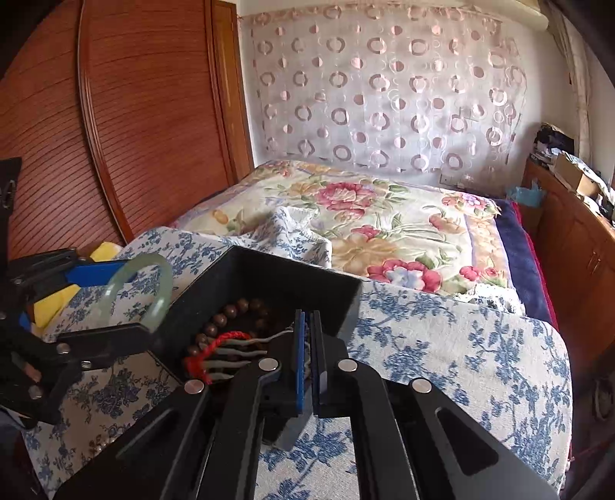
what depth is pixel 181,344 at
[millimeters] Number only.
177
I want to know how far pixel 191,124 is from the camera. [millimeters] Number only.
905
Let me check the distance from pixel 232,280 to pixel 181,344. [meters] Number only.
0.080
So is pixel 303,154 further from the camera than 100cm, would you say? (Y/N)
Y.
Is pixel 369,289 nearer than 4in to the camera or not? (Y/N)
N.
